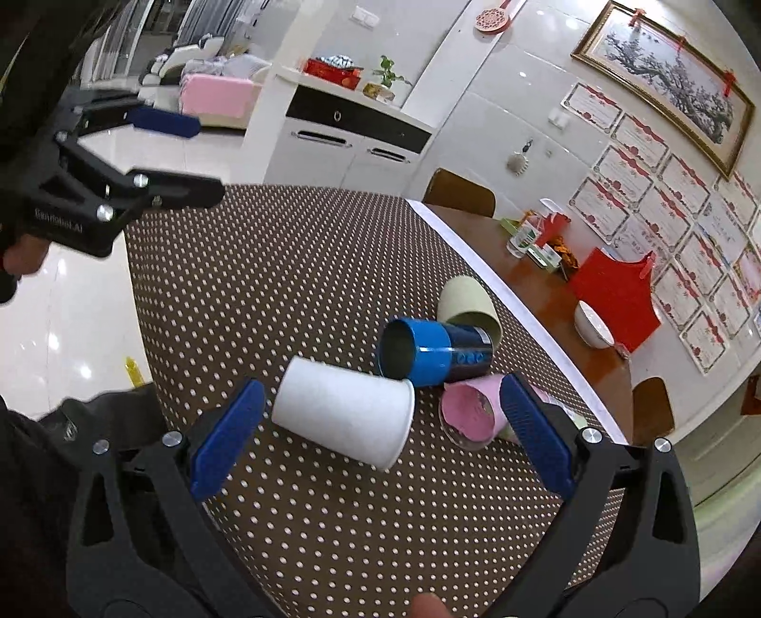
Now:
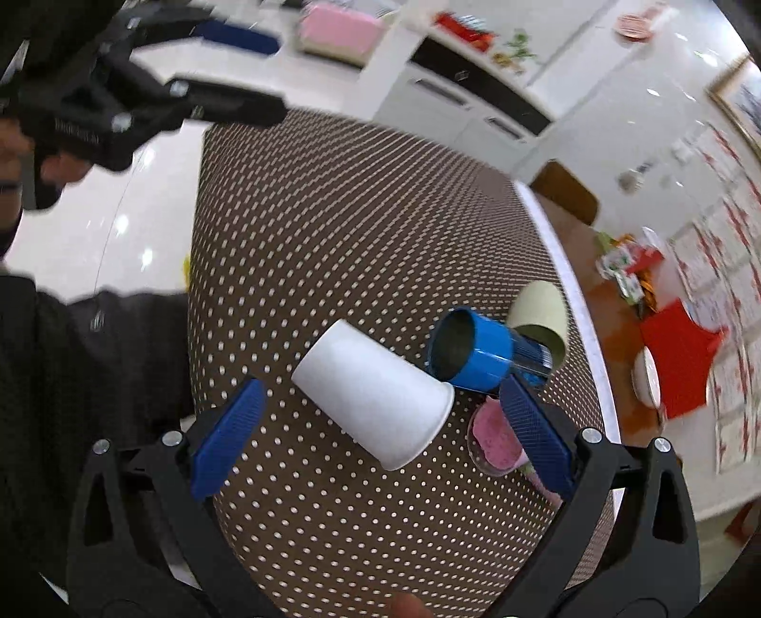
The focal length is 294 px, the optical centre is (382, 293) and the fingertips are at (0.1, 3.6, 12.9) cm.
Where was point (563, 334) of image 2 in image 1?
[492, 312]
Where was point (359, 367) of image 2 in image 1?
[325, 389]
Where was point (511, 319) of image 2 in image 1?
[441, 315]
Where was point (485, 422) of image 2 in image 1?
[452, 408]
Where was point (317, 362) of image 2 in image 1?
[288, 395]
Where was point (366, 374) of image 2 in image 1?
[334, 396]
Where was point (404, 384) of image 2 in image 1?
[370, 395]
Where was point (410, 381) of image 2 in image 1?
[374, 391]
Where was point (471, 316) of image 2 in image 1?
[405, 322]
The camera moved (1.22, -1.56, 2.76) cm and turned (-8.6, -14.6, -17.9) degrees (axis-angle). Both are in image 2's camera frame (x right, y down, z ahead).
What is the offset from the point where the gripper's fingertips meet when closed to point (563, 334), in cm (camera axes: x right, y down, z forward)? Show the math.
In image 1: (492, 312)
Lens distortion: too large to triangulate
Depth by eye ≈ 25.3 cm
Right of the camera ≈ 18.1 cm
Down from the camera ≈ 4.1 cm
From the fingertips = (right, down, depth) - fingertips = (18.1, 4.1, 25.3) - (0.1, 3.6, 12.9) = (18.0, 0.5, 12.4) cm
Between the fingers? no
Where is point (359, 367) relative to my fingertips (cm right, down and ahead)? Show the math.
In image 1: (325, 389)
Lens distortion: small
With the camera's turn undone = (325, 389) rotated by (8.6, 14.6, 17.9) degrees = (382, 331)
Parallax in y = 331 - 367 = -36 px
Pixels from centre = 331 - 293 = 38 px
Depth = (focal length · move down - pixels from centre · move ahead) / parallax = (294 · (-1.56) - 38 · 2.76) / (-36) = (-458.64 - 104.88) / (-36) = -563.52 / (-36) = 15.7 cm
Right of the camera = (x - centre x) · depth / focal length = (359 - 382) · 15.7 / 294 = -1.2 cm
Down from the camera = (y - centre y) · depth / focal length = (367 - 293) · 15.7 / 294 = 4.0 cm
From the fingertips = (right, down, depth) - fingertips = (-1.2, 4.0, 15.7) - (0.1, 3.6, 12.9) = (-1.3, 0.4, 2.8) cm
Between the fingers? no
